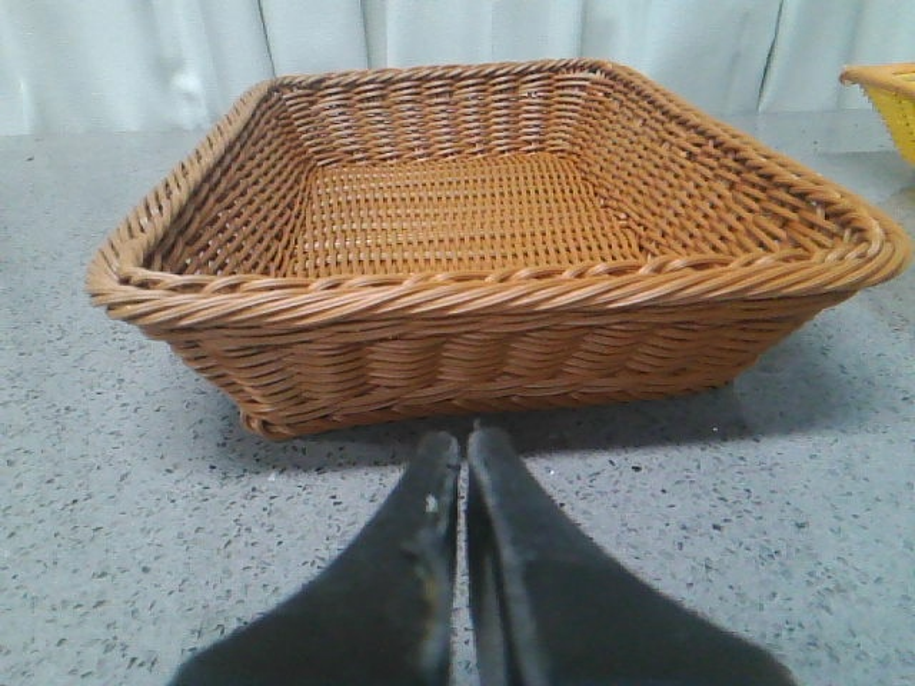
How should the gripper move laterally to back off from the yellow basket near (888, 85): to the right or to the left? Left.
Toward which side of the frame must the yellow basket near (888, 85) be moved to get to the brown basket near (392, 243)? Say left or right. Left.
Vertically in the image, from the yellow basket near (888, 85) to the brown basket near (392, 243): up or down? Down.
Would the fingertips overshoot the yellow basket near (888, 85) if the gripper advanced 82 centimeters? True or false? True.
